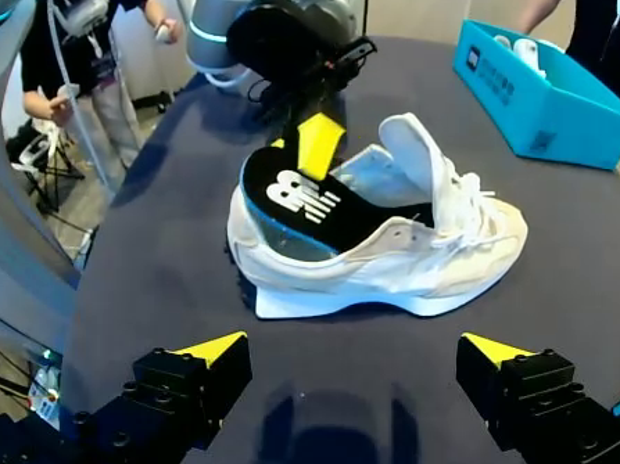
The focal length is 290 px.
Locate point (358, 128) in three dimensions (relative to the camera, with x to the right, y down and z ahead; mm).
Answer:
(71, -160, 424)

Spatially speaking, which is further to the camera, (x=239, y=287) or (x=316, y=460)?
(x=239, y=287)

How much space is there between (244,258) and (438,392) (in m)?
0.197

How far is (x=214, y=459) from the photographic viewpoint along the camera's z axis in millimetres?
187

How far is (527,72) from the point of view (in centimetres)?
30.8

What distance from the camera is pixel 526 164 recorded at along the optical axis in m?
0.366

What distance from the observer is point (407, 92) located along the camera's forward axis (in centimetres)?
49.4

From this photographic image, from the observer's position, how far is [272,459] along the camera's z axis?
18.8 centimetres

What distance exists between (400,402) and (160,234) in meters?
0.321

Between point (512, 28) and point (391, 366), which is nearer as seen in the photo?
point (391, 366)

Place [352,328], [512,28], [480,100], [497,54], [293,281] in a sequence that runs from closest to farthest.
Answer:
[293,281] → [352,328] → [497,54] → [480,100] → [512,28]

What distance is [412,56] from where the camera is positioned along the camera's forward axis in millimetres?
621

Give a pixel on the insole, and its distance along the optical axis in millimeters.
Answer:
(291,204), 185 millimeters

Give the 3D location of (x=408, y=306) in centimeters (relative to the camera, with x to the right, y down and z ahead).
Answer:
(8.6, 6.7, 24.3)

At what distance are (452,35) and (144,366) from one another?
1931 millimetres

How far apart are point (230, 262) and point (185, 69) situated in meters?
2.200

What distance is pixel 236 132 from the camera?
44.1 centimetres

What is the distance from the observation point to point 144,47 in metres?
1.660
